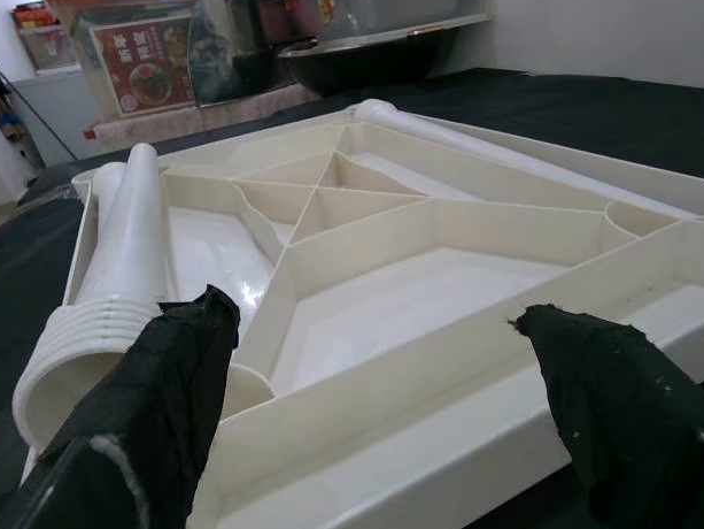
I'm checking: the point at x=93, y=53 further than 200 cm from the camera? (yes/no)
no
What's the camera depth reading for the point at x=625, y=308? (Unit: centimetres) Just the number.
17.9
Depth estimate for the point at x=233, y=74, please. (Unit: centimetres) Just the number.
110.4
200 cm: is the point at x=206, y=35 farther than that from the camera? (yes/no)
no
